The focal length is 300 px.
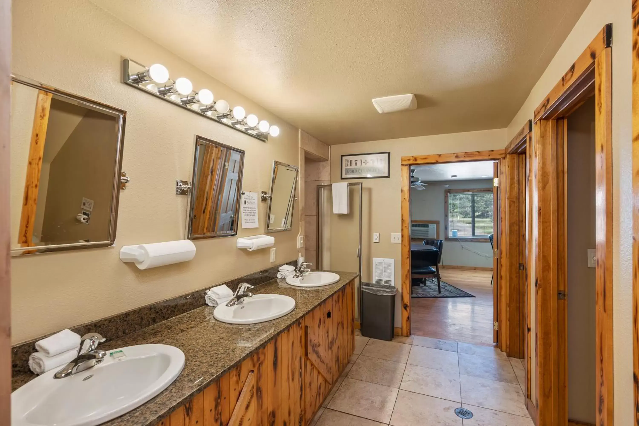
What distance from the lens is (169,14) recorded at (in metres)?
1.32

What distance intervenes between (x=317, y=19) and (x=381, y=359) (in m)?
2.72

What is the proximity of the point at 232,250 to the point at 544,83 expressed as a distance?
224 centimetres

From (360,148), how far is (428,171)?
9.08 ft

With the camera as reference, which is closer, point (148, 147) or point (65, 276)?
point (65, 276)

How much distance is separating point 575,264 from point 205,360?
2.08 meters

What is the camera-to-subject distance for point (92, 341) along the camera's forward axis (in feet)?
3.61

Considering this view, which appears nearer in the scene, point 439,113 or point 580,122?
point 580,122

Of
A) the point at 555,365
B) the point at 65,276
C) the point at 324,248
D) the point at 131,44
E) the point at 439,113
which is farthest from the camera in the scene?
the point at 324,248

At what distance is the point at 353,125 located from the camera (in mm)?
2898

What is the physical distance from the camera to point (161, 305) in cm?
156

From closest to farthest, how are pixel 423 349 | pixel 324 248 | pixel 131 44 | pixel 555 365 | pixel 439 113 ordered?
pixel 131 44 < pixel 555 365 < pixel 439 113 < pixel 423 349 < pixel 324 248

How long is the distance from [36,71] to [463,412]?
115 inches

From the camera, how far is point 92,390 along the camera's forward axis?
106 centimetres

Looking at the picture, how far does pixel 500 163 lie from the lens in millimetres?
2979

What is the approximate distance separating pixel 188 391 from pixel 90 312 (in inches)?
25.1

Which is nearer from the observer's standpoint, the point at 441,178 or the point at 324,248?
the point at 324,248

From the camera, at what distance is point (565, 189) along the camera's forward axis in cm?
176

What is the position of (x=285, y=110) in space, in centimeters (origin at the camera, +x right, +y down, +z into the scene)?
(-29, -85, 251)

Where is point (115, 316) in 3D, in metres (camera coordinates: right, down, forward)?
(-0.91, 0.46, 1.34)

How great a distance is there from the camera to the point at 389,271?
11.2 feet

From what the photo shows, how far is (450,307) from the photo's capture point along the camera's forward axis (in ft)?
14.4

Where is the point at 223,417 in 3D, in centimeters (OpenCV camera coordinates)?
(-37, 79, 116)
